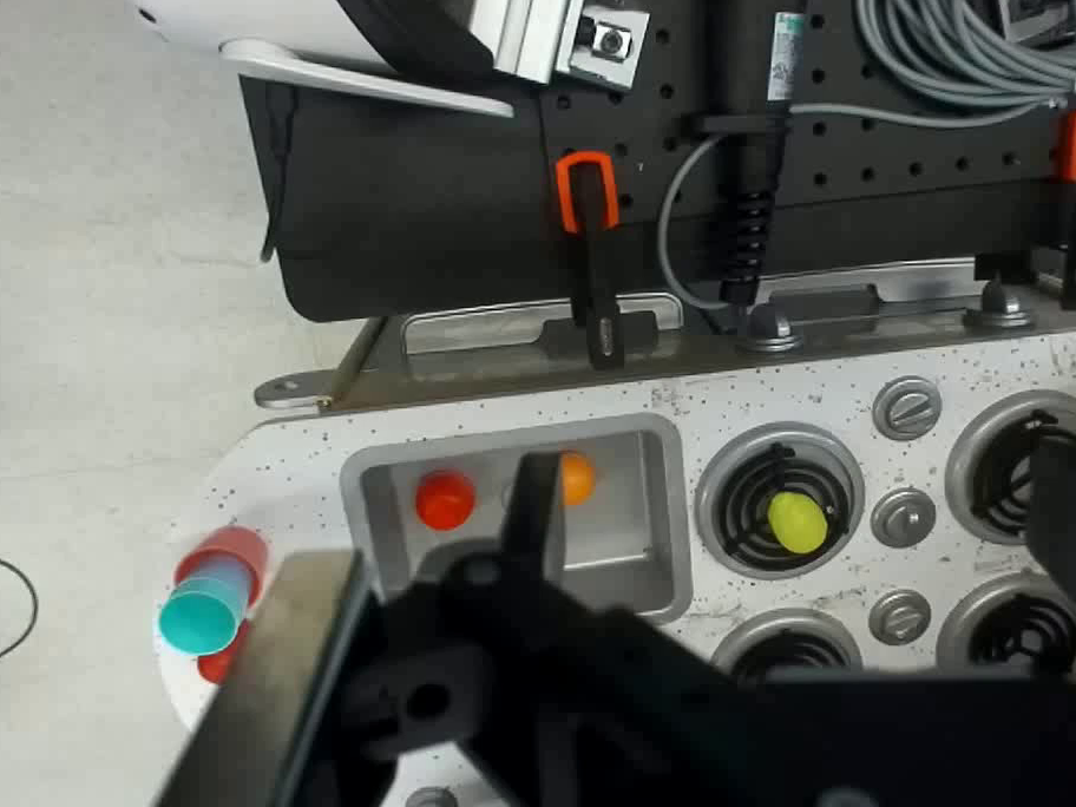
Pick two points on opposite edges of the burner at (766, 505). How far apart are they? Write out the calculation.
Actual span ≈ 13.4 cm
Edges: (702, 538), (854, 462)
Span in pixels = √((854 - 702)² + (538 - 462)²) = 170 px
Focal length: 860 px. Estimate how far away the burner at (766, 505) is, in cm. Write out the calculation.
Depth = focal length × actual span / span in pixels = 860 × 13.4 / 170 = 67.8 cm
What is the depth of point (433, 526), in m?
0.696
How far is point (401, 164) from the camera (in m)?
0.407
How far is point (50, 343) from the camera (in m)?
1.101
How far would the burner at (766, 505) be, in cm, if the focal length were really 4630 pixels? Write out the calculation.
Depth = focal length × actual span / span in pixels = 4630 × 13.4 / 170 = 365.0 cm
